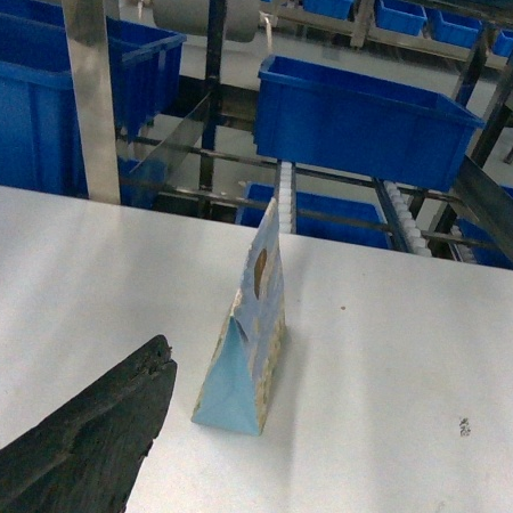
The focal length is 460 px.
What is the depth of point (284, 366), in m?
0.425
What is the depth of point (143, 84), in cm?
86.5
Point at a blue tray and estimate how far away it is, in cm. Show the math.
Location: (325, 116)
Endpoints: (258, 102), (465, 148)
Apparent size = √((465 − 258)² + (148 − 102)²) = 212 px
Actual size ≈ 44.0 cm
Depth = focal length × actual size / apparent size = 460 × 44.0 / 212 = 95.5 cm
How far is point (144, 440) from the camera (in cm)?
8.9
